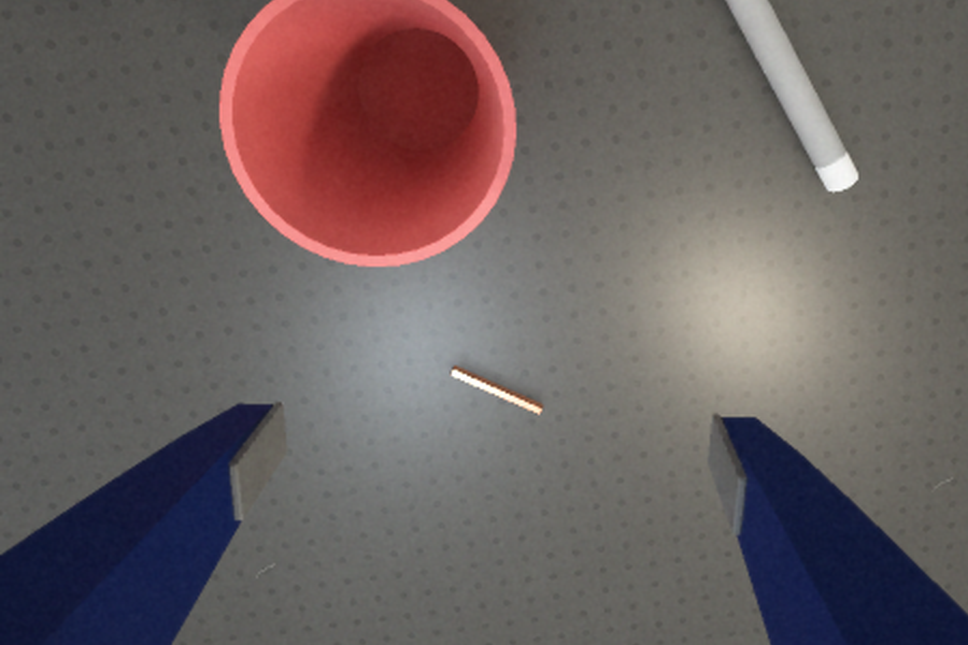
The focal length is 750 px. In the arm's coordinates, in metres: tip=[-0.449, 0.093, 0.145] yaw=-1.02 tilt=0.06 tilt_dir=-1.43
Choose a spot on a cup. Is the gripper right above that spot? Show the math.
Cup: pixel (368, 119)
Spot straight below the gripper: (505, 228)
Offset right in the image: about -0.053 m
Offset up in the image: about 0.044 m
Image right, in the arm's axes = (cos(yaw), sin(yaw)) = (cos(-1.02), sin(-1.02)) = (0.523, -0.852)
Image up, in the arm's axes = (-sin(yaw), cos(yaw)) = (0.852, 0.523)
Move = offset right * image right + offset up * image up = -0.053 * (0.523, -0.852) + 0.044 * (0.852, 0.523) = (0.010, 0.068) m
Goal = tip + move = (-0.449, 0.093) + (0.010, 0.068) = (-0.439, 0.161) m
Distance to move = sqrt(0.010^2 + 0.068^2) = 0.069 m
Lined up (within 0.02 m)? 0.069 >= 0.02, so no
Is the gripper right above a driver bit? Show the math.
Driver bit: pixel (495, 390)
Spot straight below the gripper: (505, 228)
Offset right in the image: about -0.003 m
Offset up in the image: about -0.071 m
Image right, in the arm's axes = (cos(yaw), sin(yaw)) = (cos(-1.02), sin(-1.02)) = (0.523, -0.852)
Image up, in the arm's axes = (-sin(yaw), cos(yaw)) = (0.852, 0.523)
Move = offset right * image right + offset up * image up = -0.003 * (0.523, -0.852) + (-0.071) * (0.852, 0.523) = (-0.062, -0.035) m
Goal = tip + move = (-0.449, 0.093) + (-0.062, -0.035) = (-0.511, 0.058) m
Distance to move = sqrt((-0.062)^2 + (-0.035)^2) = 0.071 m
Lined up (within 0.02 m)? 0.071 >= 0.02, so no
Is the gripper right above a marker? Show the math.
Marker: pixel (773, 50)
Spot straight below the gripper: (505, 228)
Offset right in the image: about 0.099 m
Offset up in the image: about 0.073 m
Image right, in the arm's axes = (cos(yaw), sin(yaw)) = (cos(-1.02), sin(-1.02)) = (0.523, -0.852)
Image up, in the arm's axes = (-sin(yaw), cos(yaw)) = (0.852, 0.523)
Move = offset right * image right + offset up * image up = 0.099 * (0.523, -0.852) + 0.073 * (0.852, 0.523) = (0.114, -0.046) m
Goal = tip + move = (-0.449, 0.093) + (0.114, -0.046) = (-0.335, 0.047) m
Distance to move = sqrt(0.114^2 + (-0.046)^2) = 0.123 m
Lined up (within 0.02 m)? 0.123 >= 0.02, so no
